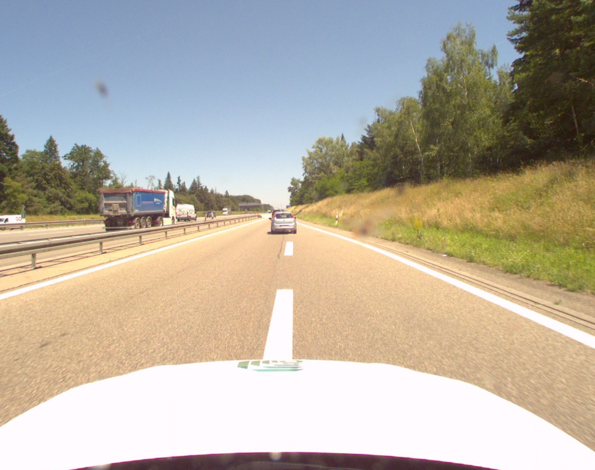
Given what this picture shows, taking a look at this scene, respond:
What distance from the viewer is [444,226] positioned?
1810 centimetres

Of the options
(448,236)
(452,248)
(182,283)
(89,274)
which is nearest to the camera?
(182,283)

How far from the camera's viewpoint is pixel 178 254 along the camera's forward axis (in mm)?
14398

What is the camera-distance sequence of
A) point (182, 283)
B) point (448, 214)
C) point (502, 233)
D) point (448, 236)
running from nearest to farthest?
point (182, 283)
point (502, 233)
point (448, 236)
point (448, 214)

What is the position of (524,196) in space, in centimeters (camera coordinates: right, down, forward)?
(877, -151, 1651)

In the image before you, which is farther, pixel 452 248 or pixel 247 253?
pixel 247 253

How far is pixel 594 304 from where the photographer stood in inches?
258

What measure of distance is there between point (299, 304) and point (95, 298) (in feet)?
12.1

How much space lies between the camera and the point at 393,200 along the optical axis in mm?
33995

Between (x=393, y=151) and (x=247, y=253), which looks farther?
(x=393, y=151)

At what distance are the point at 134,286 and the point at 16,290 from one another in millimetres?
2293

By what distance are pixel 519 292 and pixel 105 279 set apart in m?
8.56

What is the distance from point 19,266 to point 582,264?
14.4m

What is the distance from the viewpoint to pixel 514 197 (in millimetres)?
16232

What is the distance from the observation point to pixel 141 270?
1059cm

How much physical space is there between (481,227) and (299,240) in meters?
8.52

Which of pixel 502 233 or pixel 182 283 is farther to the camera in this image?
pixel 502 233

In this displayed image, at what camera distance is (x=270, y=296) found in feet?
23.8

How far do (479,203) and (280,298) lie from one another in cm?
1393

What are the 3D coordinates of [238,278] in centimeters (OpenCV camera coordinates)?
(-139, 97, 933)

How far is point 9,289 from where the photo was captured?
778 centimetres

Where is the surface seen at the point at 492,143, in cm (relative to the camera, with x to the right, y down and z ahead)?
(2060, -971, 4435)

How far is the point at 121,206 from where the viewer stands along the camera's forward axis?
27.4 meters
